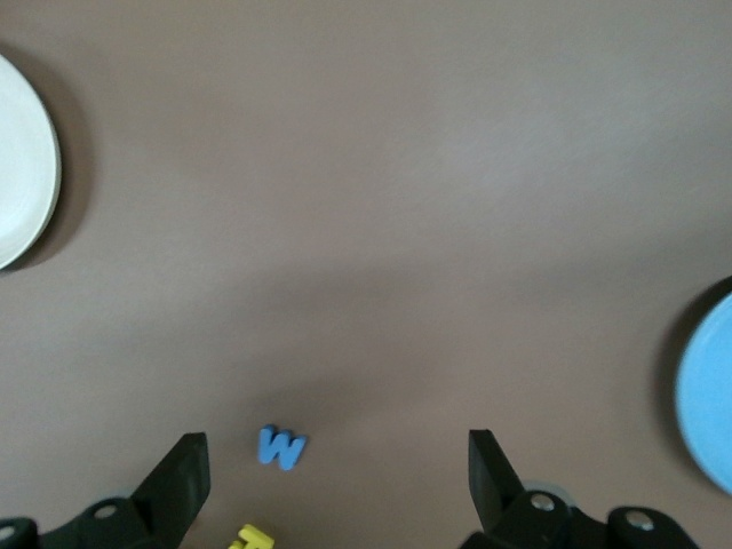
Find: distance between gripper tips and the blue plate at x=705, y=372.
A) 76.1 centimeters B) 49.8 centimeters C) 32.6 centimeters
C
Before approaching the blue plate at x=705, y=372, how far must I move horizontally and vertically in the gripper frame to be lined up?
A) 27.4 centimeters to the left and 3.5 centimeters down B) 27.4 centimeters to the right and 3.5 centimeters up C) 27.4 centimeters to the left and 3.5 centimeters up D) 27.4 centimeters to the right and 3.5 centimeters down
D
